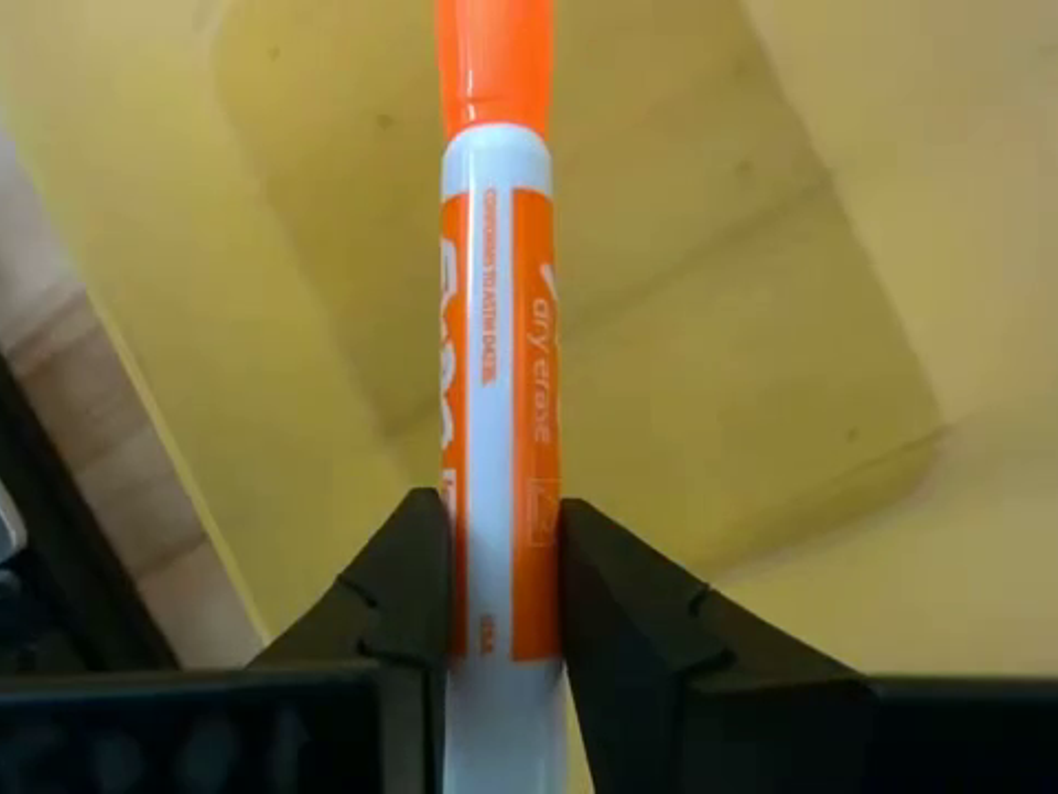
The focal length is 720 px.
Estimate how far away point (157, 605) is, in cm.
19.1
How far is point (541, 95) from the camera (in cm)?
10.2
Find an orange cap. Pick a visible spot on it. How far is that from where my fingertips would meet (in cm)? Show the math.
Where the fingertips would meet: at (511, 529), depth ≈ 11.0 cm
Orange cap: at (494, 100), depth ≈ 10.0 cm
Ahead = object depth − fingertip depth = 10.0 − 11.0 = -1.0 cm
Right of the fingertips ≈ -0.3 cm
Down from the fingertips ≈ -6.2 cm
Total distance = √(ahead² + right² + down²) = √((-1.0)² + (-0.3)² + (-6.2)²) = 6.3 cm
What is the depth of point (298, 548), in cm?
18.0
